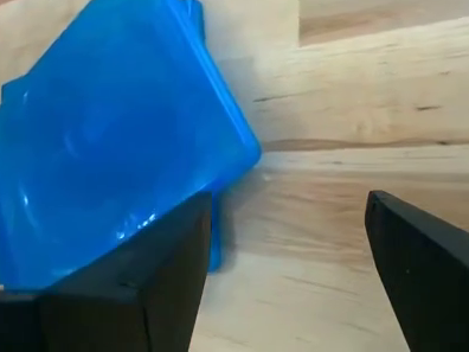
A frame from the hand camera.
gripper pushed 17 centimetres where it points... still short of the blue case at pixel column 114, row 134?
no

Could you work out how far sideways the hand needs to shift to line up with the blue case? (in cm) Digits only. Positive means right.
-7.9

